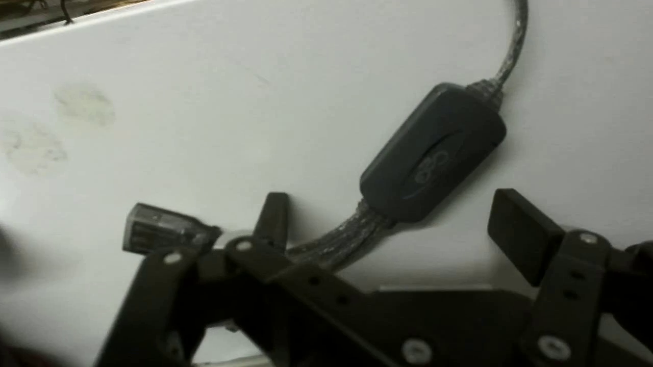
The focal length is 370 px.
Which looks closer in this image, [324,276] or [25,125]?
[324,276]

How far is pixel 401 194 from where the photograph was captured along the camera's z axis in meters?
0.150

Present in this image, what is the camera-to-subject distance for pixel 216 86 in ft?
0.453

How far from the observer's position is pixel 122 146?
5.79 inches

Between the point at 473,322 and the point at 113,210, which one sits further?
the point at 113,210

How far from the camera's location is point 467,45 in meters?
0.137

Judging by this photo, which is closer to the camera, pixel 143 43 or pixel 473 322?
pixel 473 322

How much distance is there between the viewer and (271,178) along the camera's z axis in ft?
0.515

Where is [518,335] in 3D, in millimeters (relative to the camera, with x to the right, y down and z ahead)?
(37, 29, 73)

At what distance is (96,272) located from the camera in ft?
0.577

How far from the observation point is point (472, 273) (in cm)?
18.5

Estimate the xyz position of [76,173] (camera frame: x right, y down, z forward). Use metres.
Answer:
(-0.101, -0.005, 0.151)

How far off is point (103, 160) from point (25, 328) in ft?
0.369

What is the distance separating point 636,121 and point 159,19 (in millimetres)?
187

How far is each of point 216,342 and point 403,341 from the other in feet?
0.534

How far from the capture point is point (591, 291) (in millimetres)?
86
